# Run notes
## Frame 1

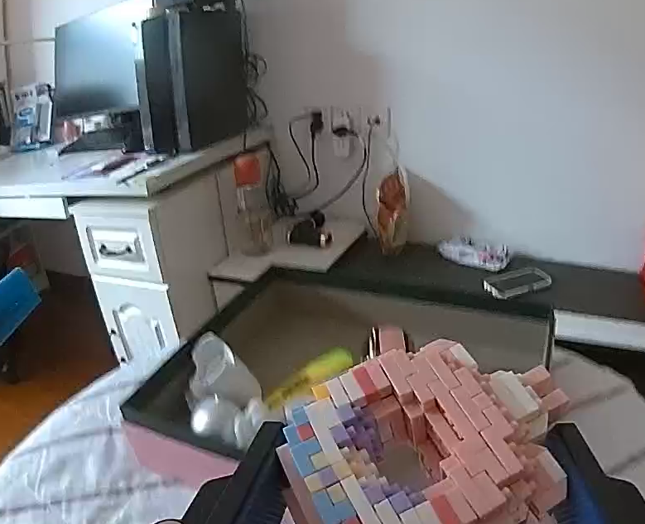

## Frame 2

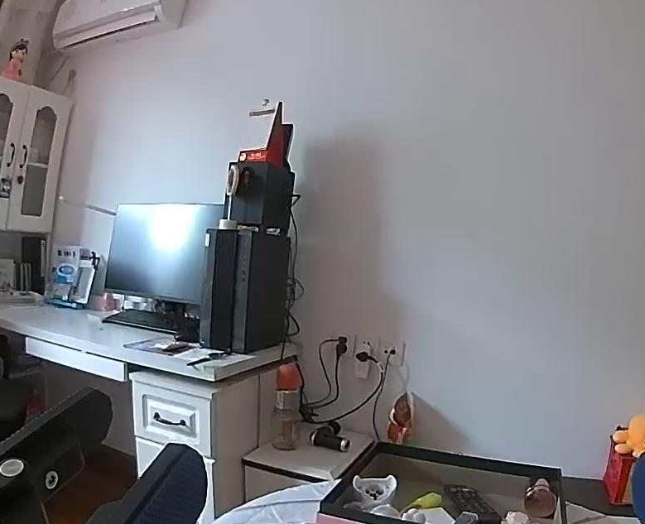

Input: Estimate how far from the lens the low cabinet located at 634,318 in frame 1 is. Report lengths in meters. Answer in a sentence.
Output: It's roughly 1.00 m from the lens.
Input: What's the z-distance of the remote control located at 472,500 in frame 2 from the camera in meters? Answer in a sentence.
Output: It's 0.59 m away.
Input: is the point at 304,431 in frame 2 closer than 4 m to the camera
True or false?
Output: true
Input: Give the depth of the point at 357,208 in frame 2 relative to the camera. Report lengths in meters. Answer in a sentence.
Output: I'd say 1.75 m.
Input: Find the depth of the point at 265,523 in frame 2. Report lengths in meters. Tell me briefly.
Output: Roughly 0.55 m from the viewpoint.
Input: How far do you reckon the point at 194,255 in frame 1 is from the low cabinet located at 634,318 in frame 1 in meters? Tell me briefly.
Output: Roughly 1.07 m.
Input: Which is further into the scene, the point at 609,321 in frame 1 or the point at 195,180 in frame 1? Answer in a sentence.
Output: That's the point at 195,180 in frame 1.
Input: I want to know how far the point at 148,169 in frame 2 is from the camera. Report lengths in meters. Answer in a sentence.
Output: It's 2.13 m away.
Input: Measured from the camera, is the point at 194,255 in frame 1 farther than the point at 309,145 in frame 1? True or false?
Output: false
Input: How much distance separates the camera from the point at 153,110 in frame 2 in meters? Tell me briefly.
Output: Estimated at 2.15 m.
